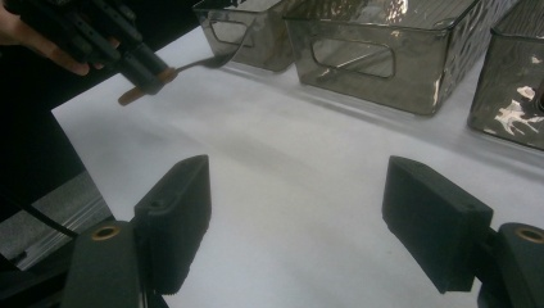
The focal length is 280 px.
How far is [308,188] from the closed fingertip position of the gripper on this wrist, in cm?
11.0

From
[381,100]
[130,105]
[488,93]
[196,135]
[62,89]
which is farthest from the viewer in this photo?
[62,89]

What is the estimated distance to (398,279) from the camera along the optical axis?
0.518 feet

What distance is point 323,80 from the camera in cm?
28.9

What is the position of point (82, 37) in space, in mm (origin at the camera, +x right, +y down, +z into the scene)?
(-160, -98, 234)

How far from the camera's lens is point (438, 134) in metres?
0.221

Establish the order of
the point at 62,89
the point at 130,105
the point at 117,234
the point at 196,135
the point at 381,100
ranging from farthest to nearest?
the point at 62,89, the point at 130,105, the point at 196,135, the point at 381,100, the point at 117,234

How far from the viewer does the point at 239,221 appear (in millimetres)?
213

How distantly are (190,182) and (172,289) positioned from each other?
0.027 meters

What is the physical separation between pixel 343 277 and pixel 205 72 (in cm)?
33.5

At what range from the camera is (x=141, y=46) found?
0.275 meters

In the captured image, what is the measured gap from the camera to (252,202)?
0.729ft

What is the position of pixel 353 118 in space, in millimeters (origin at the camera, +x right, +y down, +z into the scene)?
(76, -33, 259)

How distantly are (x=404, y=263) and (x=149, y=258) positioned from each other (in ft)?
0.491

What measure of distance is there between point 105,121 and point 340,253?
356 millimetres

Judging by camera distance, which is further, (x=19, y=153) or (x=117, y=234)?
(x=19, y=153)

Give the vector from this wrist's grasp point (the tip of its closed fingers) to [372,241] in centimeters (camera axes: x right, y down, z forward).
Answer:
(5.5, 4.9, 6.4)

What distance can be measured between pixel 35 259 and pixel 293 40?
4.332ft

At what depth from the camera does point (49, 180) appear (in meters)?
1.164

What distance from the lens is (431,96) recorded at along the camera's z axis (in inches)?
8.71

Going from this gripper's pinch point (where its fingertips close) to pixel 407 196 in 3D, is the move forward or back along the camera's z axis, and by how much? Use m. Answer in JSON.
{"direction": "back", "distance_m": 0.026}

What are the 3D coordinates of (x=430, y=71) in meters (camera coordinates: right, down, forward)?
(0.118, -0.062, 0.206)

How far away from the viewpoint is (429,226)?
0.077 meters

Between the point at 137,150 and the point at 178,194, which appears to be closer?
the point at 178,194

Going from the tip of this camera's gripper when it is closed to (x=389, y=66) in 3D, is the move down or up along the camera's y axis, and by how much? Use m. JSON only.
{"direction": "up", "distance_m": 0.078}

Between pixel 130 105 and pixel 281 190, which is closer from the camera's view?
pixel 281 190

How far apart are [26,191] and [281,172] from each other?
136.8cm
